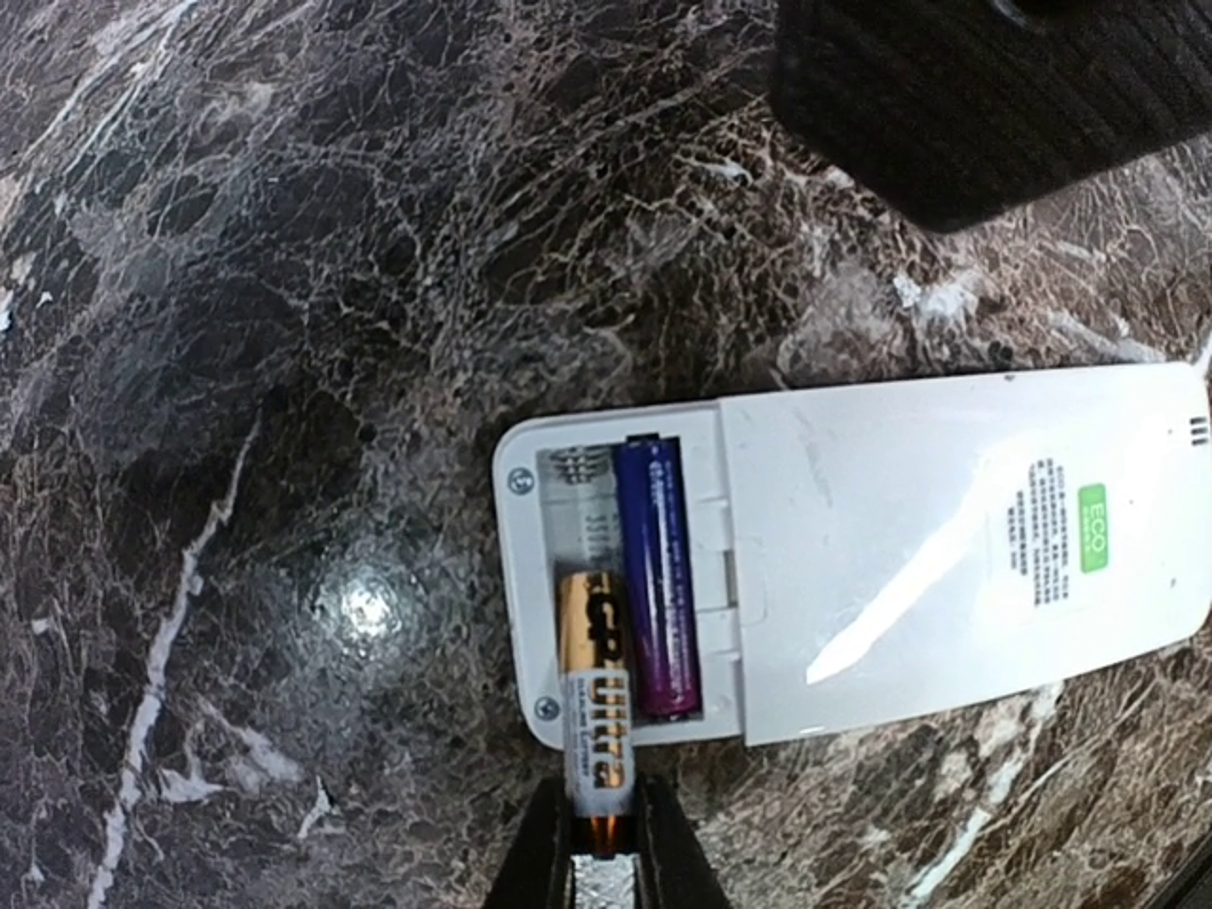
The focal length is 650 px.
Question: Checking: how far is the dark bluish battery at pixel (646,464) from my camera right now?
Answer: Estimated at 9.5 centimetres.

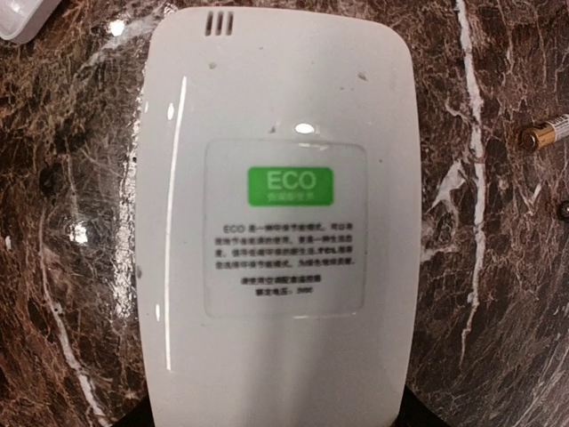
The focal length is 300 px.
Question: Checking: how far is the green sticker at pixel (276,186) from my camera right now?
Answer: Estimated at 5.5 centimetres.

